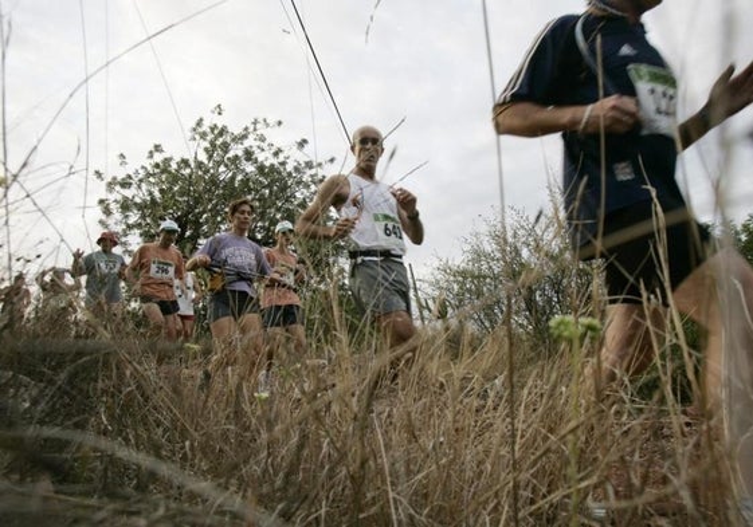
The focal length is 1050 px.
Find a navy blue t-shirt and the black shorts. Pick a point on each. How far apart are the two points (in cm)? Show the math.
Navy blue t-shirt: at (580, 85), depth ≈ 341.2 cm
Black shorts: at (650, 252), depth ≈ 311.5 cm
Gap in the image plane ≈ 56.7 cm
Depth gap = 341.2 - 311.5 = 29.7 cm
Straight-line distance = √(gap in the image plane² + depth gap²) = √(56.7² + 29.7²) = 64.0 cm
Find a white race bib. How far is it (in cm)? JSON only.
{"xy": [655, 98], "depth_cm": 329.6}
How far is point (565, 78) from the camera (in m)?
3.433
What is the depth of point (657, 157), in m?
3.270
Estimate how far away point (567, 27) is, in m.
3.408
